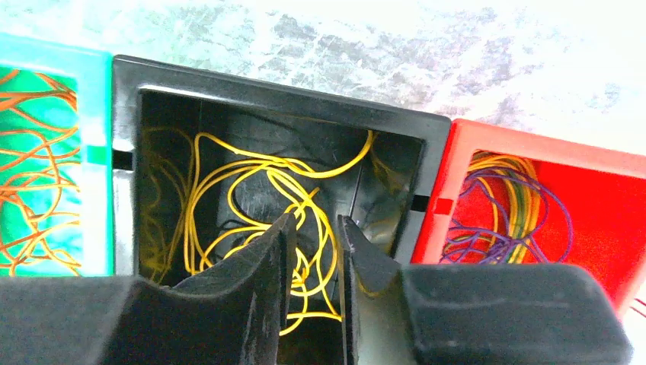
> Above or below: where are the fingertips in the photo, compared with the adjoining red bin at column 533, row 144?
below
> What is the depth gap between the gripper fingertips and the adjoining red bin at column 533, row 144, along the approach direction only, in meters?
0.013 meters
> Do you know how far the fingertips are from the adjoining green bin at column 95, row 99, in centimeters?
9.4 centimeters
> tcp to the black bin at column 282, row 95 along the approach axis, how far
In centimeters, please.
1.4 centimeters
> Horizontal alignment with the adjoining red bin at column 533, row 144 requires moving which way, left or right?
right
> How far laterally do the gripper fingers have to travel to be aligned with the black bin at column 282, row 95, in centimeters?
left by 1.0 centimeters
